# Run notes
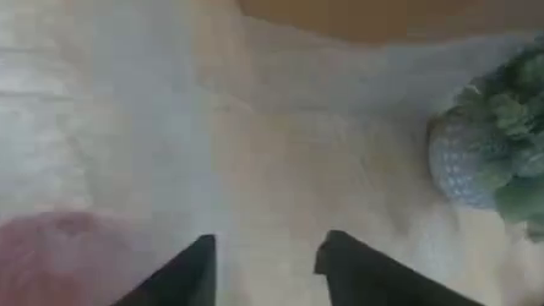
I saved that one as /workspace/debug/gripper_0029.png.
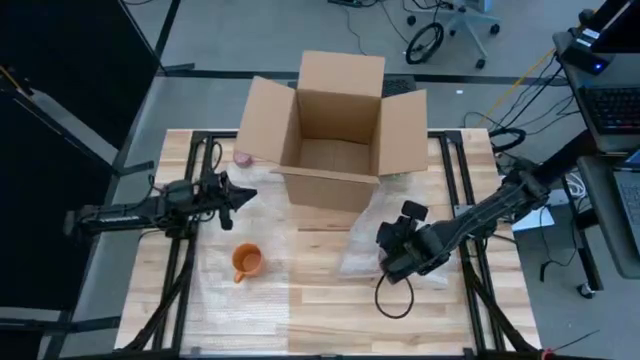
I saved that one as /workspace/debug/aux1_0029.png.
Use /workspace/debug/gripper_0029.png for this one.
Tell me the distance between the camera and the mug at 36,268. 215mm.
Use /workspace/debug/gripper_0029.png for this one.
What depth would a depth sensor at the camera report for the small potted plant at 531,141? 278mm.
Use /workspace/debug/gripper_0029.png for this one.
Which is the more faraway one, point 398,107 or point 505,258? Point 505,258.
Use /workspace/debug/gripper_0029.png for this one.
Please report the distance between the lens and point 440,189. 375mm.
